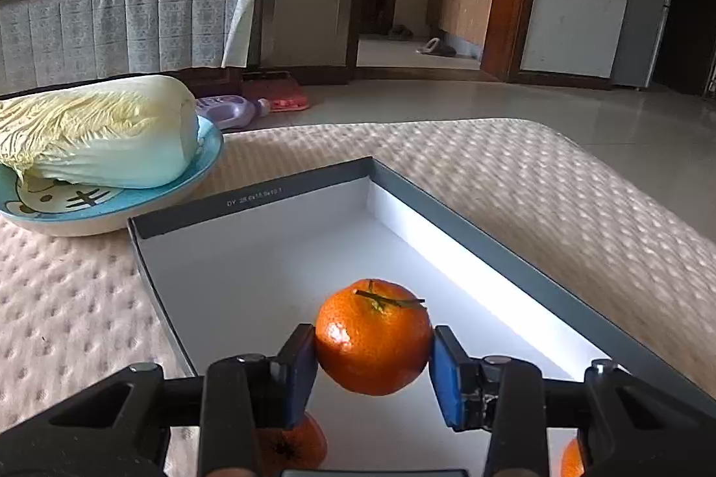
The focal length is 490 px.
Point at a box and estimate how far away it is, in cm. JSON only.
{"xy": [506, 264], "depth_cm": 26.1}
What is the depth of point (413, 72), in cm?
246.1
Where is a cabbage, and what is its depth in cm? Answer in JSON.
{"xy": [91, 131], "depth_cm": 29.6}
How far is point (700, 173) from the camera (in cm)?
195.7
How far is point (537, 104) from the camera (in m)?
2.382
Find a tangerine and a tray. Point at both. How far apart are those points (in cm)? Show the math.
Tangerine: at (373, 336), depth ≈ 13.2 cm
Tray: at (568, 302), depth ≈ 23.1 cm
Offset across the image ≈ 9.9 cm
Depth offset = 23.1 − 13.2 = 9.9 cm
Straight-line distance = √(offset across the image² + depth offset²) = √(9.9² + 9.9²) = 14.0 cm
